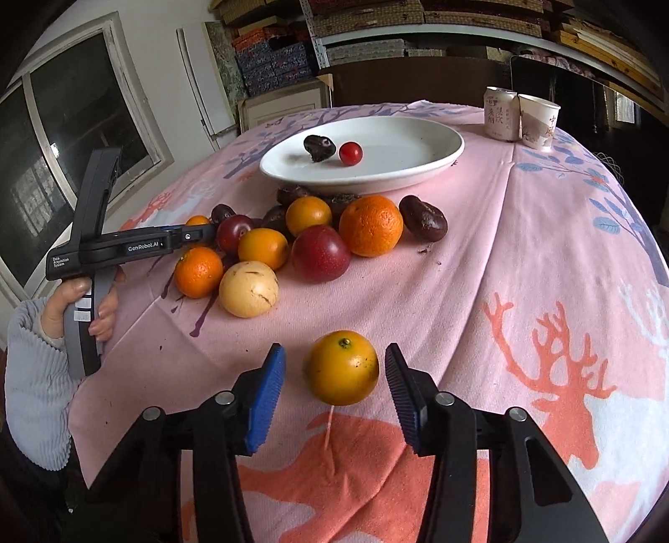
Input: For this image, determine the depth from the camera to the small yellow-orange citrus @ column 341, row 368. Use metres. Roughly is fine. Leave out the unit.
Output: 0.11
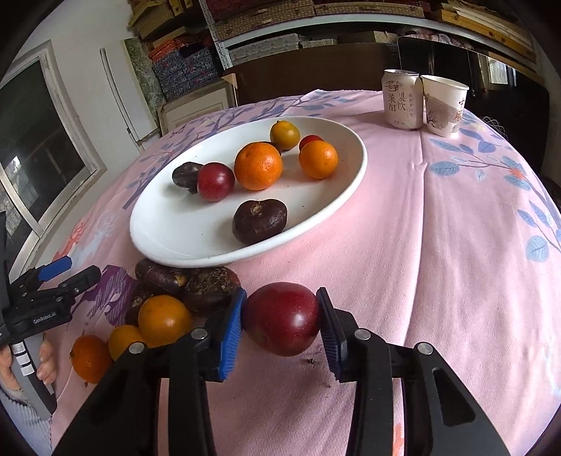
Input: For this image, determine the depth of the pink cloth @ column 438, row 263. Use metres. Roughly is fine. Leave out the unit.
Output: 0.12
